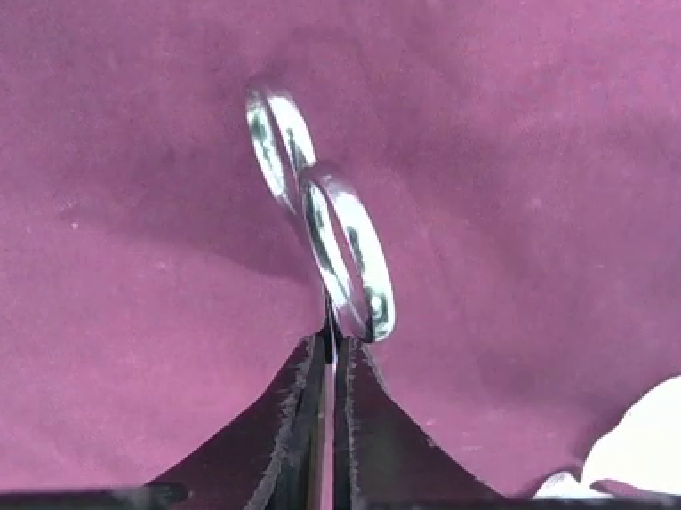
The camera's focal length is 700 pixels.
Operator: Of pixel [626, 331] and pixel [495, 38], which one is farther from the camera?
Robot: pixel [626, 331]
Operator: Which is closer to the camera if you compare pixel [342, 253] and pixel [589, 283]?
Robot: pixel [342, 253]
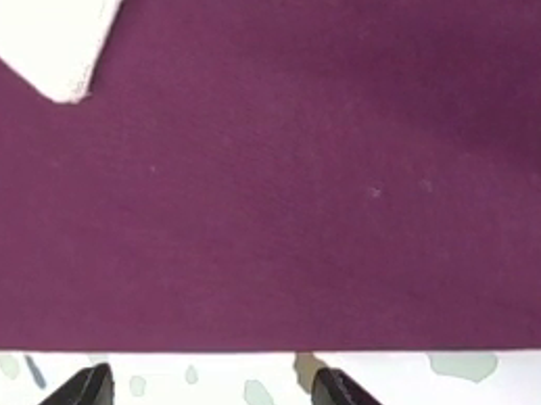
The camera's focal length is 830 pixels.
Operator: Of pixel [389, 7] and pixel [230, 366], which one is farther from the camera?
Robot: pixel [230, 366]
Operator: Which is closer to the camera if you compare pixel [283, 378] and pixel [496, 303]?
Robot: pixel [496, 303]
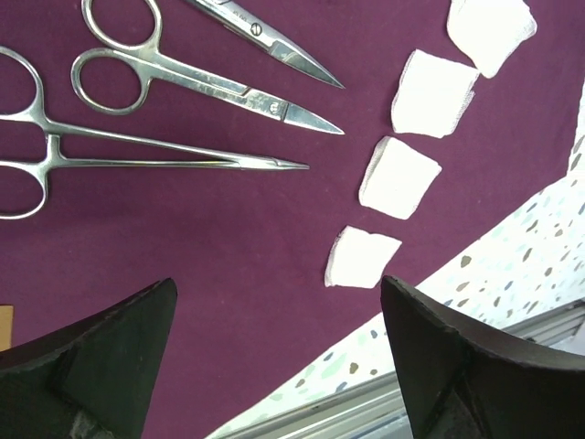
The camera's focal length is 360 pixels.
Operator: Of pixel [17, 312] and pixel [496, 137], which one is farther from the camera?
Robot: pixel [496, 137]
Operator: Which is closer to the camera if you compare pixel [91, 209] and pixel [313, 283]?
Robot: pixel [91, 209]
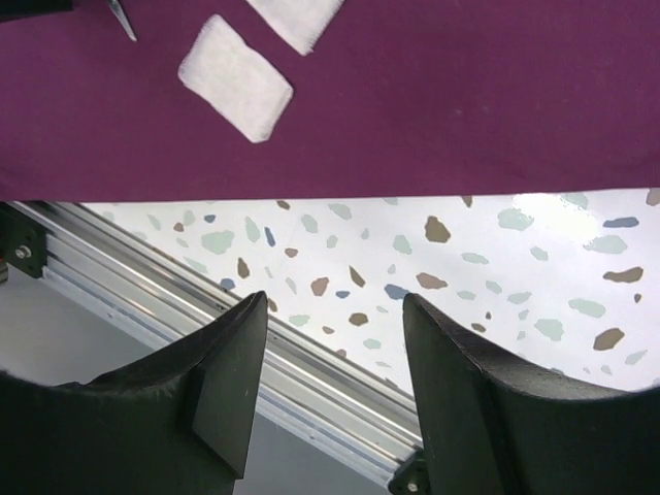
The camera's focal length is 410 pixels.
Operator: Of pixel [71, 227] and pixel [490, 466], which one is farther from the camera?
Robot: pixel [71, 227]
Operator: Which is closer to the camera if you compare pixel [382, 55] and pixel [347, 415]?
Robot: pixel [382, 55]
